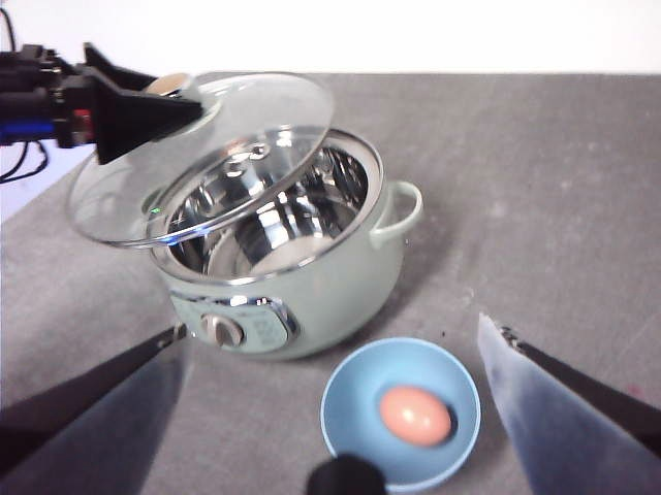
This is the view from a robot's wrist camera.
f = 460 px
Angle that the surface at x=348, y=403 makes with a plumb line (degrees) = 27
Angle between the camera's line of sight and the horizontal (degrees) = 43
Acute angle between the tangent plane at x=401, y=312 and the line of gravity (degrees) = 90
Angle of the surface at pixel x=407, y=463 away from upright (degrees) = 78
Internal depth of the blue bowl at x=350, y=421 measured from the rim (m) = 0.05
